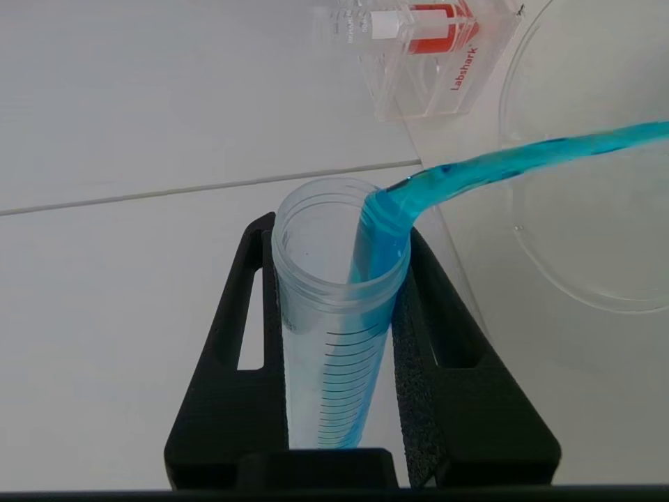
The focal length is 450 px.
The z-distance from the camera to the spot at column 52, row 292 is 37.7 centimeters.
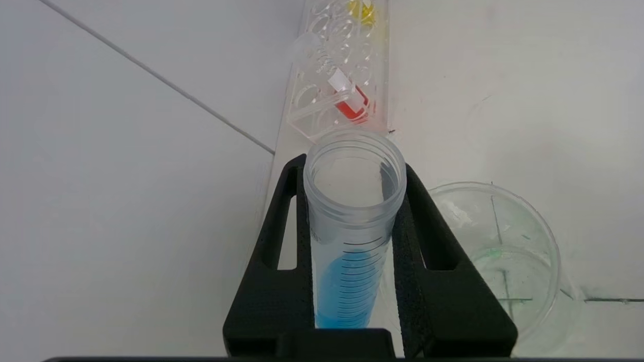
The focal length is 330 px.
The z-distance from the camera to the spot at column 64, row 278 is 25.7 centimeters.
